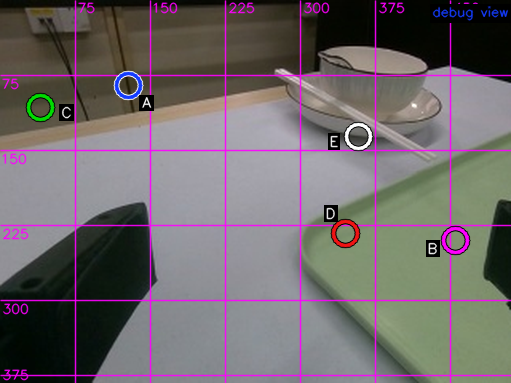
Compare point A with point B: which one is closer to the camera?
point B

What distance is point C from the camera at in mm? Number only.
1340

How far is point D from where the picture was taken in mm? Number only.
237

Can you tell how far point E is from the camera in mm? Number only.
376

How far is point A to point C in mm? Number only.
326

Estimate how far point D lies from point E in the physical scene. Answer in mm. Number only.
174

